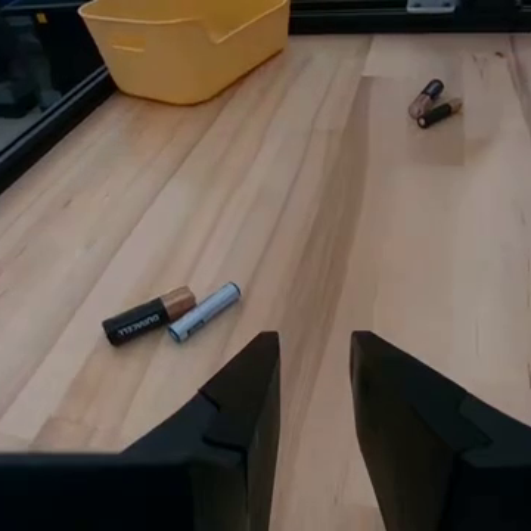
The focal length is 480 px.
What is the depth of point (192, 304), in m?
0.26
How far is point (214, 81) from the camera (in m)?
0.44
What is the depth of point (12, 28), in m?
2.21
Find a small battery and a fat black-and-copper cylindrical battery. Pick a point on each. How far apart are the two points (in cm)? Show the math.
Small battery: pixel (226, 295), depth ~ 25.6 cm
Fat black-and-copper cylindrical battery: pixel (143, 317), depth ~ 24.7 cm
Offset in the image plane ~ 4.3 cm
Depth offset = 25.6 - 24.7 = 0.9 cm
Distance = sqrt(offset in the image plane**2 + depth offset**2) = sqrt(4.3**2 + 0.9**2) = 4.4 cm
